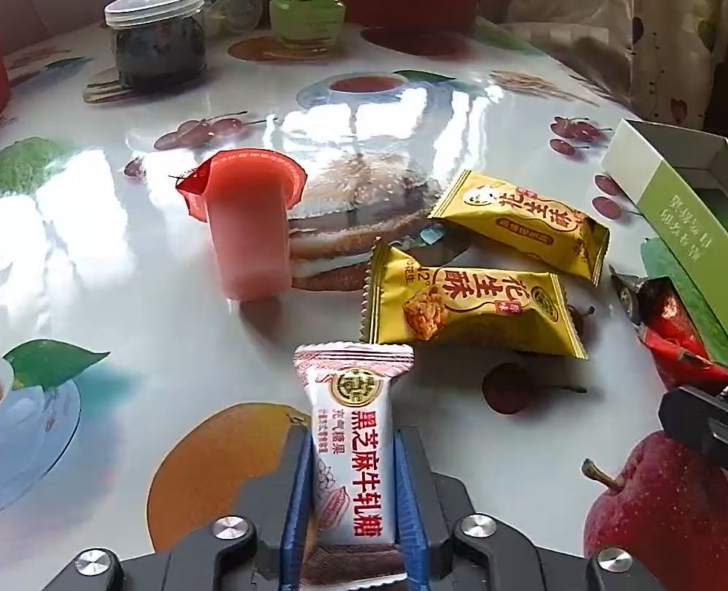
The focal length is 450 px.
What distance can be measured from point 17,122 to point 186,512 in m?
0.296

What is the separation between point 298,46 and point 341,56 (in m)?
0.036

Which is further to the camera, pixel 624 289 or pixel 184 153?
pixel 184 153

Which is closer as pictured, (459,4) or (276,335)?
(276,335)

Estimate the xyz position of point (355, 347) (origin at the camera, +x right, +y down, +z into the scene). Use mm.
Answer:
(-2, 15, 133)

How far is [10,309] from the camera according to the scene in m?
0.142

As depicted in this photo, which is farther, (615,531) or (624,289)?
(624,289)

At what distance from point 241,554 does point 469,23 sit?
0.492 meters

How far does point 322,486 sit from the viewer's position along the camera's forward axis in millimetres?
106

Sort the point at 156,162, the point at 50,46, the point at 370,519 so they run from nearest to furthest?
the point at 370,519 < the point at 156,162 < the point at 50,46

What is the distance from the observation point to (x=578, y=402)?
0.481ft

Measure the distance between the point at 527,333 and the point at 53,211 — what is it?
0.215 m

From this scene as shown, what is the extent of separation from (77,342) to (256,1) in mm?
335

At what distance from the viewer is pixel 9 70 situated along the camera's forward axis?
0.991 ft

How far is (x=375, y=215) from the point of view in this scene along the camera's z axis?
0.634ft

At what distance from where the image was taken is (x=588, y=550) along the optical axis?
11.3cm

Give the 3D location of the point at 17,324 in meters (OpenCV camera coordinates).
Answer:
(-0.136, 0.009, 0.139)

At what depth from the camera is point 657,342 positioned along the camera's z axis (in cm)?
12.8

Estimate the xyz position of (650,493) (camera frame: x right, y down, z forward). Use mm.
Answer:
(104, 68, 126)

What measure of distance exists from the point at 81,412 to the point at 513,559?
132 millimetres

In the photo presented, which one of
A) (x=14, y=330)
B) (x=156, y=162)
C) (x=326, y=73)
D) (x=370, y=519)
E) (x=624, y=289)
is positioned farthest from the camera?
(x=326, y=73)

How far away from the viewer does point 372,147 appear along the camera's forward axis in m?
0.228

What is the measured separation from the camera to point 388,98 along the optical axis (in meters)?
0.267
